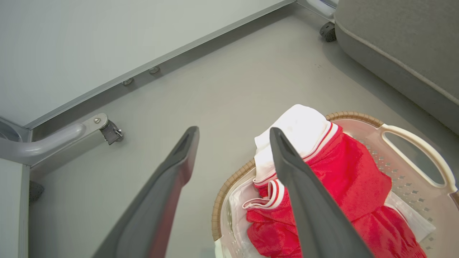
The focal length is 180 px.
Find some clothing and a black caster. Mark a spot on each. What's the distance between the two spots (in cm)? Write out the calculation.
Clothing: at (351, 179), depth ≈ 25.4 cm
Black caster: at (111, 131), depth ≈ 47.6 cm
Gap across the image ≈ 51.5 cm
Depth gap = 47.6 − 25.4 = 22.2 cm
Straight-line distance = √(gap across the image² + depth gap²) = √(51.5² + 22.2²) = 56.1 cm
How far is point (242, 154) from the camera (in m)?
0.441
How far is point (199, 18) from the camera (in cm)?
50.5
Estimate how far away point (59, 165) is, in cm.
50.6
